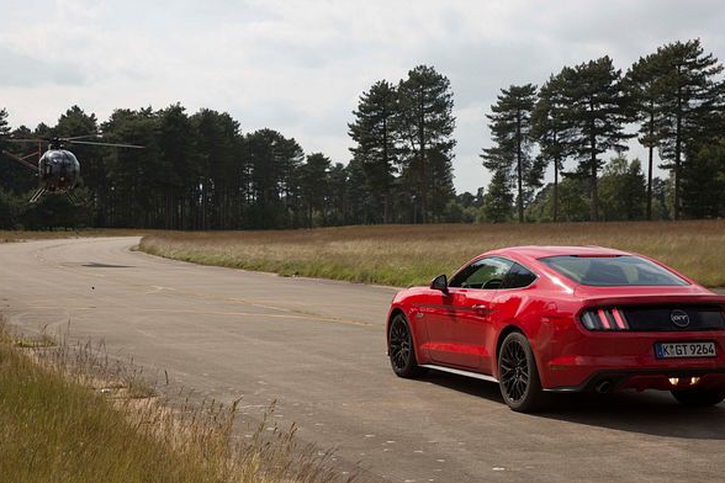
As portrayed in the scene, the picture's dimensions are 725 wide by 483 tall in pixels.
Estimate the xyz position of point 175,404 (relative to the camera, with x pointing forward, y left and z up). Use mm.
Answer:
(9478, 1719, -1503)

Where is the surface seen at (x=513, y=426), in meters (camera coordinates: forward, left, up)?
(8.72, -1.27, -1.56)

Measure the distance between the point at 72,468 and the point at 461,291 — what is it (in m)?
5.98

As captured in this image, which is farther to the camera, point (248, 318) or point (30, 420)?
point (248, 318)

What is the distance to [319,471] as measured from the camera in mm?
6664

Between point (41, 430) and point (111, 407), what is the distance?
1465mm

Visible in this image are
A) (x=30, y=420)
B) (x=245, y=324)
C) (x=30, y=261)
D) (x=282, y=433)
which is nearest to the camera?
(x=30, y=420)

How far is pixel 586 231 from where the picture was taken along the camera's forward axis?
56383 mm

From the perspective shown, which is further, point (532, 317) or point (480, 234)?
point (480, 234)

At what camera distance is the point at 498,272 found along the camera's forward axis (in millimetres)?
10384

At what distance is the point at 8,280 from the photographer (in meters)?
32.2

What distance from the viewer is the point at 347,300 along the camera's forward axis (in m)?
24.2

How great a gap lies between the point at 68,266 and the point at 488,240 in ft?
63.2

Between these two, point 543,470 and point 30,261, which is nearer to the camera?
point 543,470

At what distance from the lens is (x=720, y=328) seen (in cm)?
895

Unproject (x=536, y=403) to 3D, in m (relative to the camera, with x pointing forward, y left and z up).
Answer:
(9.22, -1.55, -1.44)

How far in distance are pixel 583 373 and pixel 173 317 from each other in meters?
12.0

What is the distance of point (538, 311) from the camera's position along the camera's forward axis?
9.18 meters

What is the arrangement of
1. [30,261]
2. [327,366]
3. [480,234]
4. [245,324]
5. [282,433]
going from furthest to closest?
1. [480,234]
2. [30,261]
3. [245,324]
4. [327,366]
5. [282,433]

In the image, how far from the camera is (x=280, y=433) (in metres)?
7.63

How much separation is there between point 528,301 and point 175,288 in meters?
20.3

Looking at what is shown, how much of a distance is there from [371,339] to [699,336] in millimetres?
7276

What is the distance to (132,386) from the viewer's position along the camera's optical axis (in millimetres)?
10150
